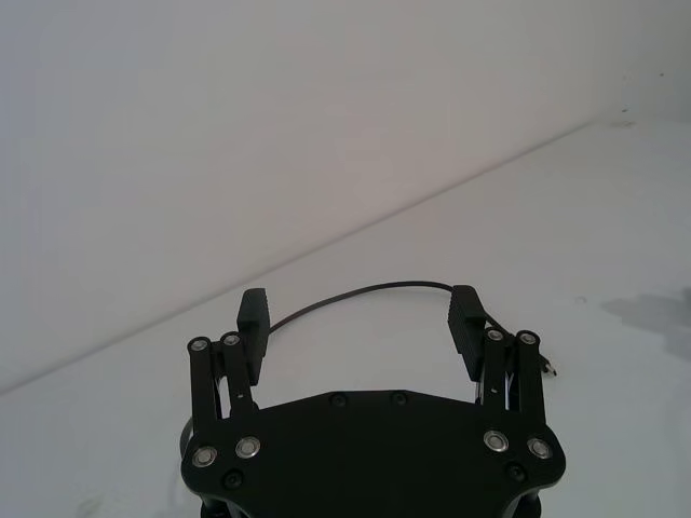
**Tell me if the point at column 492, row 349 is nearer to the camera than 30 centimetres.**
Yep.

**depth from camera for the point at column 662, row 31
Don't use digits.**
Seventy-two centimetres.

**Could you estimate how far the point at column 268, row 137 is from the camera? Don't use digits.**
Forty-three centimetres.

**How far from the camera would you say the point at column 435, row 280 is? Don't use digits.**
Forty centimetres.

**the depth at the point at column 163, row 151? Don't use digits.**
Thirty-eight centimetres.

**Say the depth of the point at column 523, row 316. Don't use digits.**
Thirty-four centimetres.

